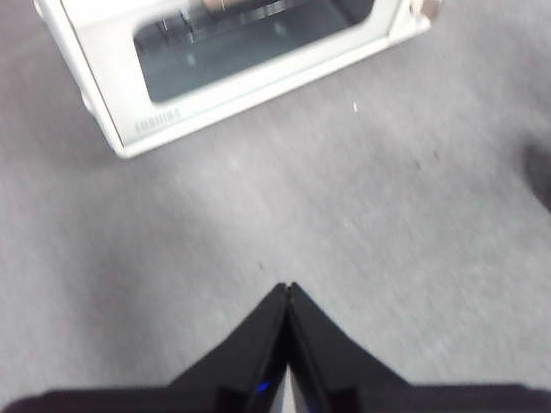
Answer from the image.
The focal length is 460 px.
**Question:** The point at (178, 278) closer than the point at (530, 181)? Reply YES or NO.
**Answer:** YES

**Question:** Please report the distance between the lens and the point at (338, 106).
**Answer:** 0.485 m

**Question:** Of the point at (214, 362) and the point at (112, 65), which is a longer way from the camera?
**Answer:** the point at (112, 65)

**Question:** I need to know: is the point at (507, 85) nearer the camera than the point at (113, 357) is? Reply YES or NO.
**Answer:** NO

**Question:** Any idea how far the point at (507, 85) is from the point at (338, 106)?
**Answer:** 0.199 m

